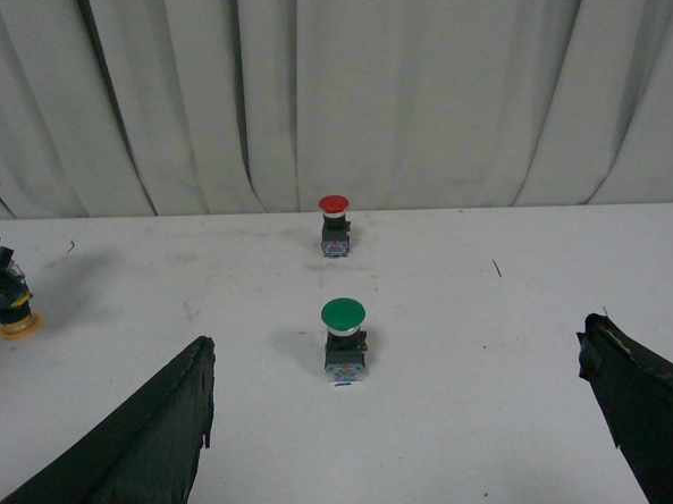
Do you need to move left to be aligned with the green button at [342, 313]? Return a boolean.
True
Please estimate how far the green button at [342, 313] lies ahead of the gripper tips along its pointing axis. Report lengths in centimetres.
About 22.3cm.
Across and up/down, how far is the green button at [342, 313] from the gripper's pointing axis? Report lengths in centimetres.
1.1cm to the left / 17.8cm down.
